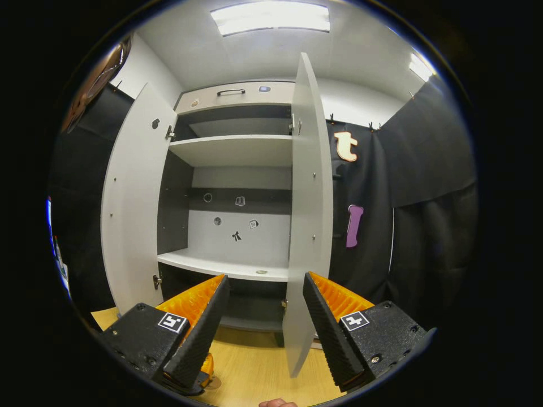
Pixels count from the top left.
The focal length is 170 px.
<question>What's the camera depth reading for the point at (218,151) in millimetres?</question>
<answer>570mm</answer>
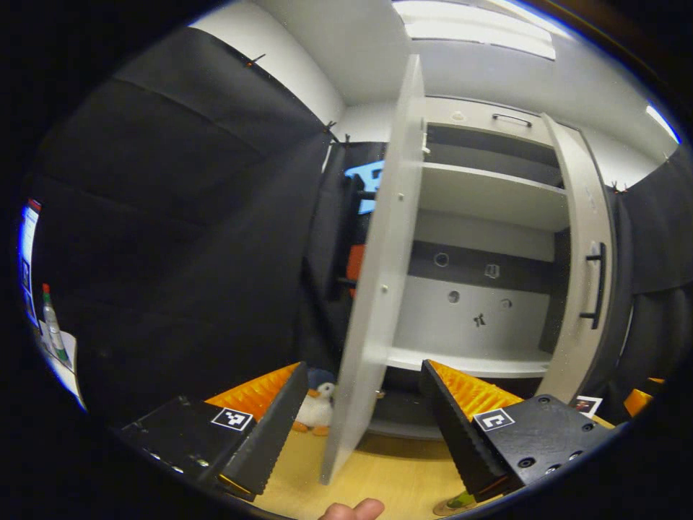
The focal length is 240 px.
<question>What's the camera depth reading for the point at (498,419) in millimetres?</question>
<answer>53mm</answer>
